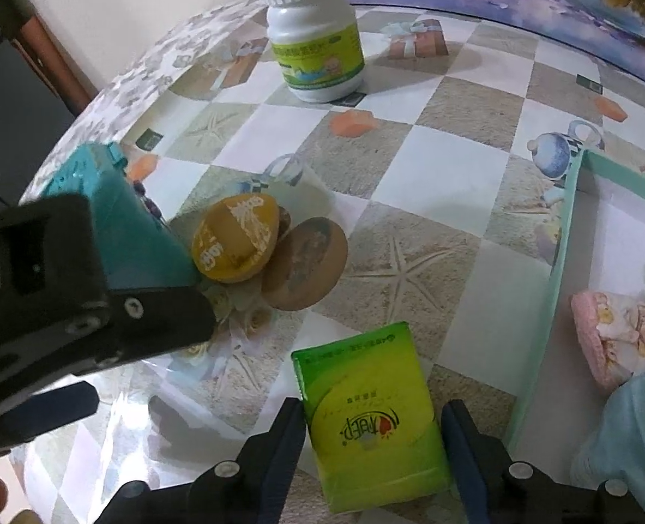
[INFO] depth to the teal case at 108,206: 4.4 in
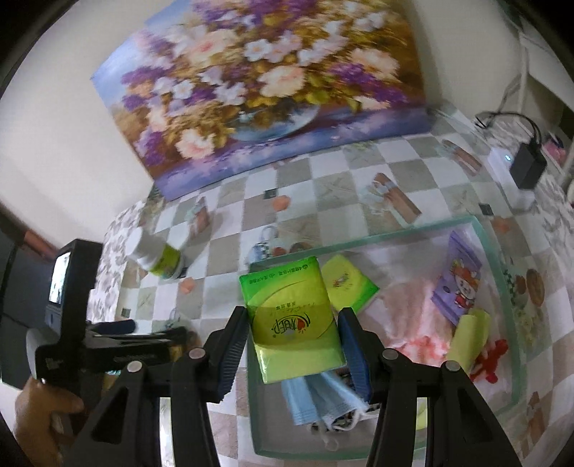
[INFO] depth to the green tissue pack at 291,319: 4.4 in
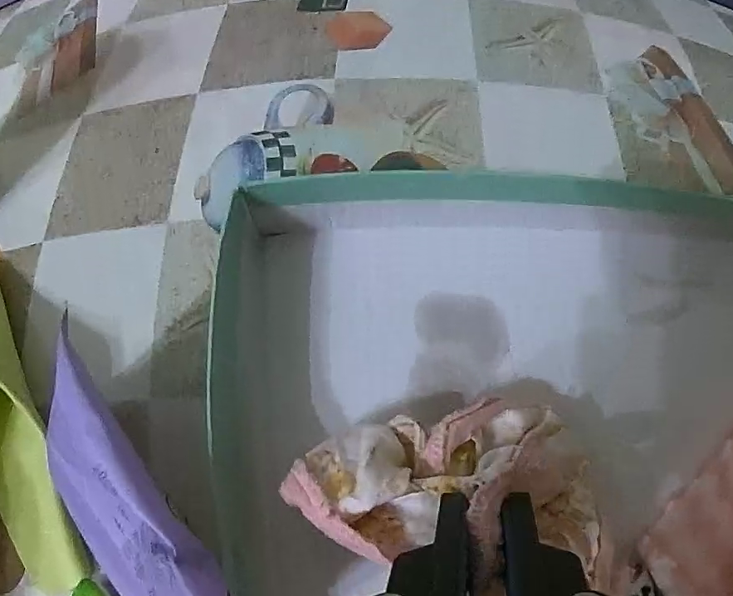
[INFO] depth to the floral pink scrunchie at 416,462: 5.1 in
